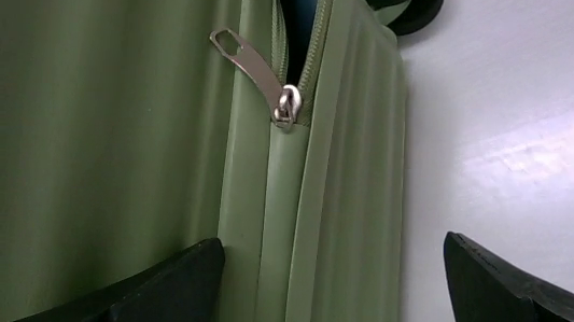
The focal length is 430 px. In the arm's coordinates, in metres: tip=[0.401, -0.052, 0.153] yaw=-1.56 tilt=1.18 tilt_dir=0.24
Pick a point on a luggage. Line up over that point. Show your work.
Luggage: at (156, 138)
Going straight down, the gripper lands at: (442, 265)
Offset right in the picture ~ -0.035 m
Offset up in the picture ~ 0.030 m
Picture right, in the arm's axes = (cos(yaw), sin(yaw)) = (cos(-1.56), sin(-1.56)) = (0.011, -1.000)
Picture up, in the arm's axes = (-sin(yaw), cos(yaw)) = (1.000, 0.011)
Move = offset right * picture right + offset up * picture up = -0.035 * (0.011, -1.000) + 0.030 * (1.000, 0.011) = (0.030, 0.035) m
Goal = tip + move = (0.401, -0.052) + (0.030, 0.035) = (0.431, -0.017) m
Length of the move = sqrt(0.030**2 + 0.035**2) = 0.046 m
Lined up before the move (within 0.02 m)? 0.046 >= 0.02, so no
